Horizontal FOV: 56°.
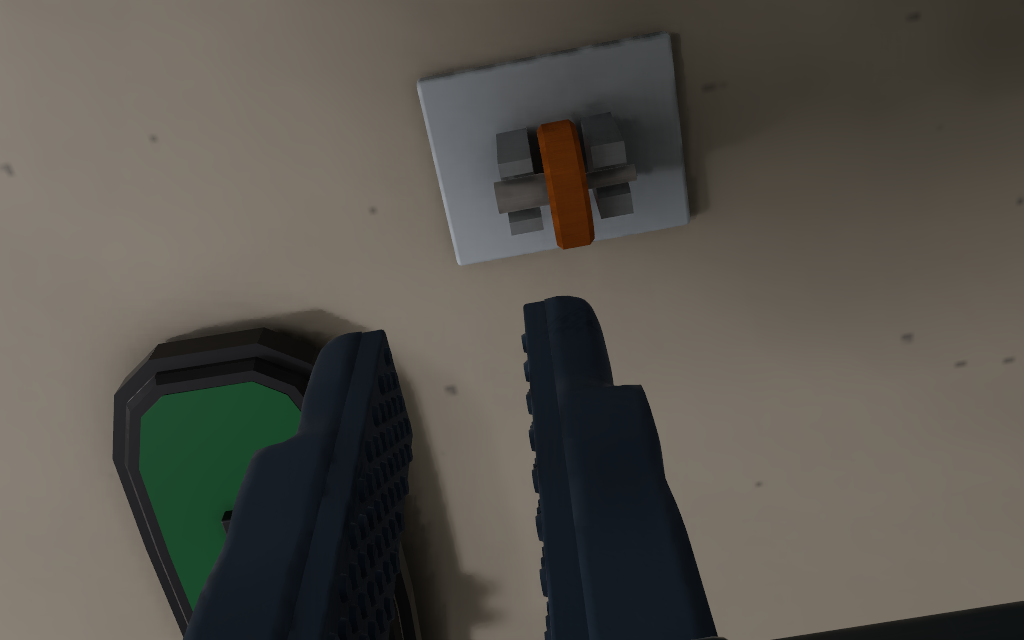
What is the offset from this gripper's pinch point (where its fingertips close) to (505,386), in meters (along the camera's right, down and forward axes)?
(0.006, 0.007, 0.072)

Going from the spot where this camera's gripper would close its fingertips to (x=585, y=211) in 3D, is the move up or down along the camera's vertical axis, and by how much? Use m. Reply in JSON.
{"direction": "up", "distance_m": 0.027}

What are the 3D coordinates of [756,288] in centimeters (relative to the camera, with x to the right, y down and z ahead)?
(5.4, -0.7, 21.5)

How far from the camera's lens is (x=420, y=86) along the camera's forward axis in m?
0.189

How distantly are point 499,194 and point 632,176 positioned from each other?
0.081 feet

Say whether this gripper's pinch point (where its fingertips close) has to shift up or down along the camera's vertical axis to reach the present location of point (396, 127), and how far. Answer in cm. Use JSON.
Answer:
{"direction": "up", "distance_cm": 4.7}

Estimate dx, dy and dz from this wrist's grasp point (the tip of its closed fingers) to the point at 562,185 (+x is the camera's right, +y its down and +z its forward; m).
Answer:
(0.016, -0.031, 0.017)

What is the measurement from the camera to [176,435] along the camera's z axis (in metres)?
0.213

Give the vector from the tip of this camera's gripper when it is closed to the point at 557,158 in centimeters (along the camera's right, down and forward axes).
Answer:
(1.5, -3.6, 1.7)

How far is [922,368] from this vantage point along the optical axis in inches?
8.89

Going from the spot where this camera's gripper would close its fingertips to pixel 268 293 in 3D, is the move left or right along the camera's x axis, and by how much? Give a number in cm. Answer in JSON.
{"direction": "left", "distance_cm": 4.6}

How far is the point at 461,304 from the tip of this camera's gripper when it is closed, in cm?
6.4

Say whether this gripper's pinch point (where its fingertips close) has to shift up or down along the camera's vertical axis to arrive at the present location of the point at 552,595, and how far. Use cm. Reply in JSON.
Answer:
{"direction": "down", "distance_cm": 1.8}

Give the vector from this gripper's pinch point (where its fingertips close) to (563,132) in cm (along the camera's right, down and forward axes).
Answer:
(1.6, -4.1, 2.0)

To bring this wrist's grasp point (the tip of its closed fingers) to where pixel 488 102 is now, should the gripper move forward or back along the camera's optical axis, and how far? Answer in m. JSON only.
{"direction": "forward", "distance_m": 0.038}

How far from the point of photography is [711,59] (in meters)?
0.192

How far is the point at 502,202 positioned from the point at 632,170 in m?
0.025

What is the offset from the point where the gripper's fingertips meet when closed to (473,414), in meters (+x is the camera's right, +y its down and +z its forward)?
(-0.002, 0.014, 0.075)

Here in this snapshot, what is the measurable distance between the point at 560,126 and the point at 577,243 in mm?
21

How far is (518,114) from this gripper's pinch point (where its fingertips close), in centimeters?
6.3
